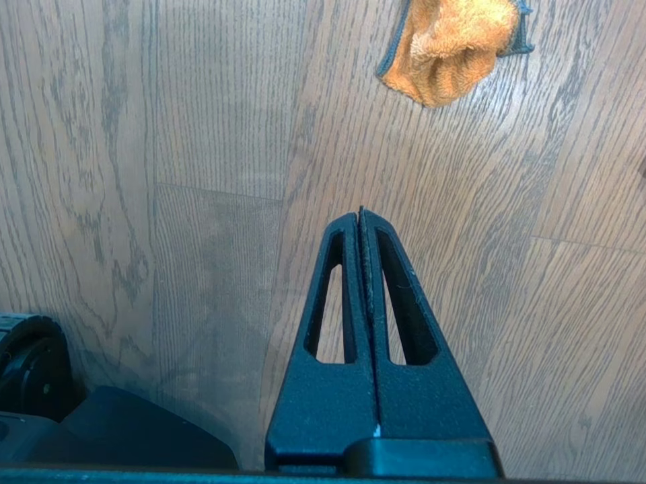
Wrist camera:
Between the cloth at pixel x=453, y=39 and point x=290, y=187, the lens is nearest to the cloth at pixel x=453, y=39.
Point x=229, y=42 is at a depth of 381 mm.
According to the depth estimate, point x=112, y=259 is 461 mm from the camera.
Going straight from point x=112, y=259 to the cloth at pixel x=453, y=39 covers 390 mm.
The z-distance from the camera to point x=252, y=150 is 415 mm.
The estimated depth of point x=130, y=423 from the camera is 437 mm.
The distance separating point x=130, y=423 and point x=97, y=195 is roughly 236 mm.
